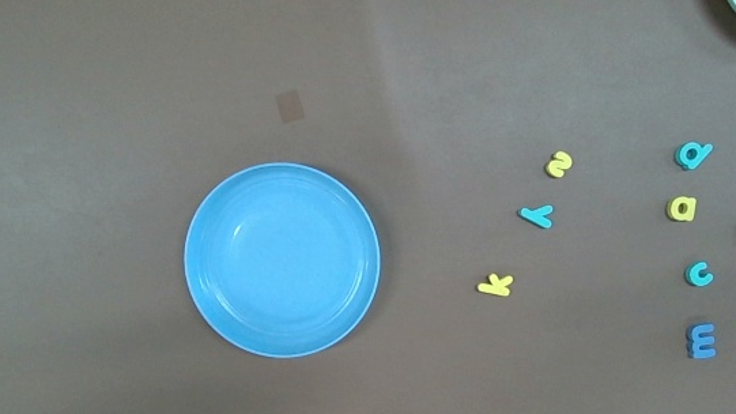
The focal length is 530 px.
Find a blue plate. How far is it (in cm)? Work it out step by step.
Pixel: (280, 241)
Opposite edges: (185, 260), (378, 260)
Span in pixels = 378 - 185 = 193 px
Actual span ≈ 19.6 cm
Depth = focal length · actual span / span in pixels = 530 · 19.6 / 193 = 53.8 cm
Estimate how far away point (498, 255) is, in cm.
55.4
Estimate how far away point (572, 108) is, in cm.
53.7
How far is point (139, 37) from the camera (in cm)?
53.2
